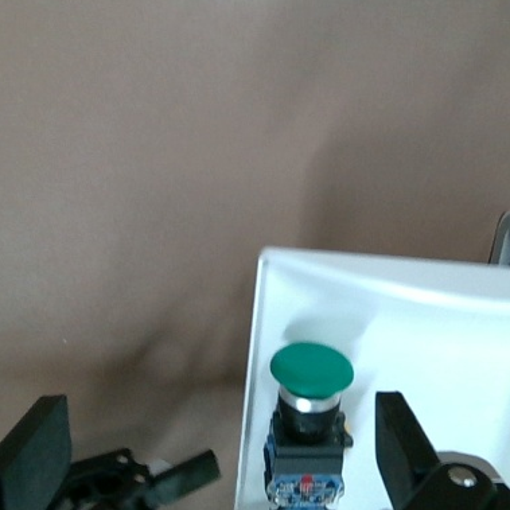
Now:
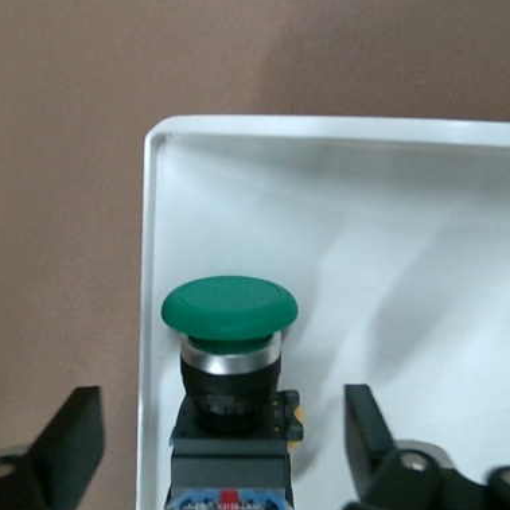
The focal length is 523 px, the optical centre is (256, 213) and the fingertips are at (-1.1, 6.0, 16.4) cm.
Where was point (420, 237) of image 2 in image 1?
[427, 321]
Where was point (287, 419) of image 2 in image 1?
[342, 432]
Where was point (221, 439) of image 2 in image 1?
[303, 446]
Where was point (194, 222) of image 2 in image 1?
[286, 310]
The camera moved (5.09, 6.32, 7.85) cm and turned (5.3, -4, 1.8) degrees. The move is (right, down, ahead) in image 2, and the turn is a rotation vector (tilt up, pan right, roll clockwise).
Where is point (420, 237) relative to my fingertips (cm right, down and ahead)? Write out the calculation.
In image 1: (427, 321)
Lens distortion: small
Corrected for the turn = (427, 321) rotated by (-5.3, 4, -1.8) degrees = (477, 370)
Disparity in y = 370 − 237 = 133 px
Pixels from centre = 370 − 213 = 157 px
Depth = (focal length × move down − pixels from centre × move ahead) ÷ disparity = (523 × 6.32 − 157 × 7.85) ÷ 133 = (3305.36 − 1232.45) ÷ 133 = 2072.91 ÷ 133 = 15.6 cm
Right of the camera = (x − centre x) × depth ÷ focal length = (420 − 256) × 15.6 ÷ 523 = 4.9 cm
Down from the camera = (y − centre y) × depth ÷ focal length = (237 − 213) × 15.6 ÷ 523 = 0.7 cm
Offset = (right, down, depth) − fingertips = (4.9, 0.7, 15.6) − (-1.1, 6.0, 16.4) = (6.0, -5.3, -0.8) cm
If I closed now, would that point be between the fingertips? no
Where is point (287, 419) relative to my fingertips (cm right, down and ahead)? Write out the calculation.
In image 1: (342, 432)
Lens distortion: small
Corrected for the turn = (342, 432) rotated by (-5.3, 4, -1.8) degrees = (393, 492)
Disparity in x = 393 − 287 = 106 px
Pixels from centre = 393 − 256 = 137 px
Depth = (focal length × move right − pixels from centre × move ahead) ÷ disparity = (523 × 5.09 − 137 × 7.85) ÷ 106 = (2662.07 − 1075.45) ÷ 106 = 1586.62 ÷ 106 = 15.0 cm
Right of the camera = (x − centre x) × depth ÷ focal length = (287 − 256) × 15.0 ÷ 523 = 0.9 cm
Down from the camera = (y − centre y) × depth ÷ focal length = (419 − 213) × 15.0 ÷ 523 = 5.9 cm
Offset = (right, down, depth) − fingertips = (0.9, 5.9, 15.0) − (-1.1, 6.0, 16.4) = (2.0, -0.1, -1.4) cm
If I closed now, would that point be between the fingertips? yes
